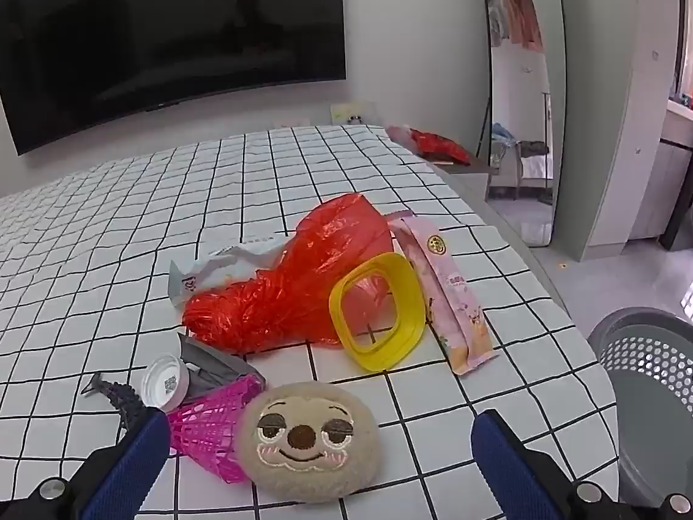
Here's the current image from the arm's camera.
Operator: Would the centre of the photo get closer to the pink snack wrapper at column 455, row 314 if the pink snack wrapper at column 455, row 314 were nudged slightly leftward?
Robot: yes
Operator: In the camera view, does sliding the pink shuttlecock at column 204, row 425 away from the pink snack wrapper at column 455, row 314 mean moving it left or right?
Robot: left
